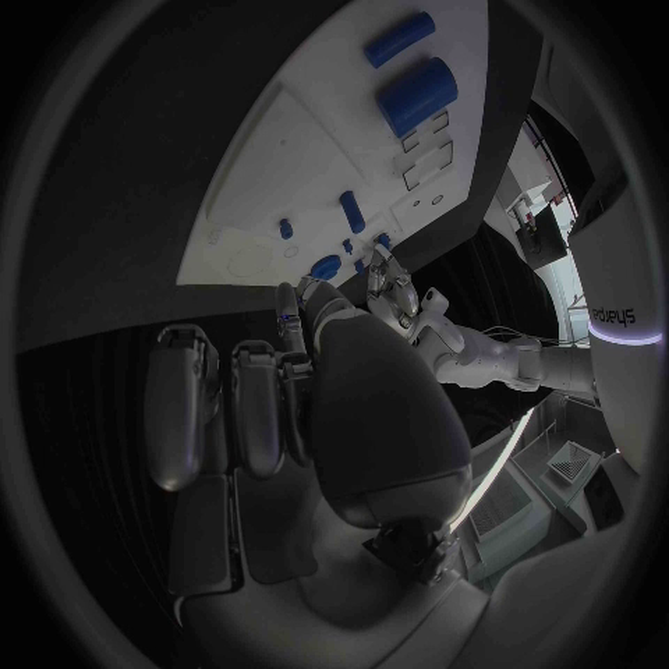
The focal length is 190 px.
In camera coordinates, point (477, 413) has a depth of 94.7 centimeters.
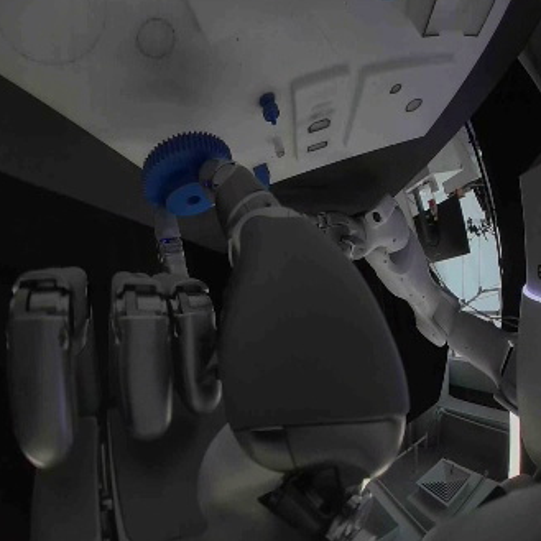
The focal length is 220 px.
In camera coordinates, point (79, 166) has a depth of 15.0 centimeters.
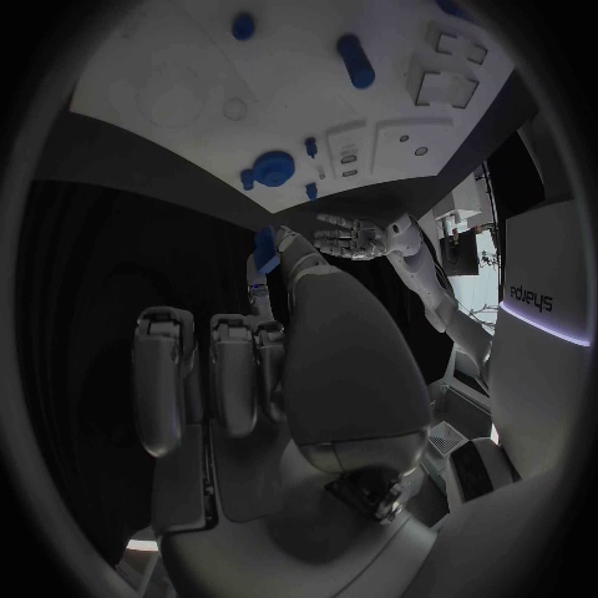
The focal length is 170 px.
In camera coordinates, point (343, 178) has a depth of 27.4 centimeters.
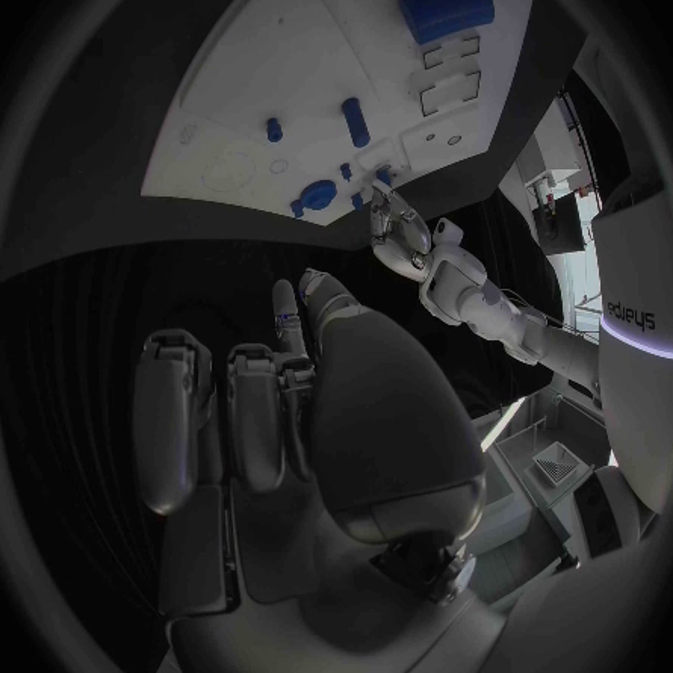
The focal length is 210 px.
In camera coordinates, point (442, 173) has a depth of 34.2 centimeters.
